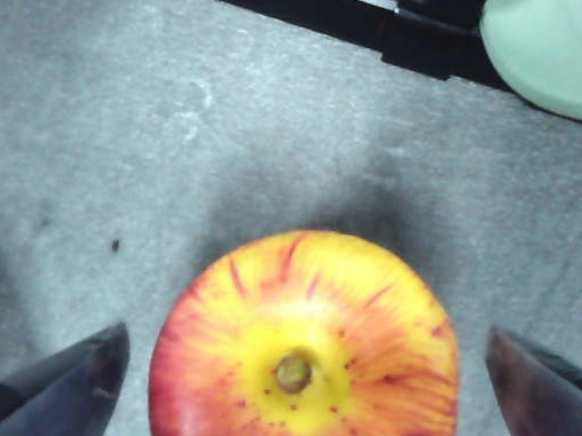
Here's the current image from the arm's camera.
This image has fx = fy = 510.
### Measured from the camera, is the spot at <535, 351> farther than the spot at <141, 226>?
no

### Camera-to-spot at <220, 196> range?
17.1 cm

### At what distance from the camera does the spot at <463, 12> appear?
15.4 cm

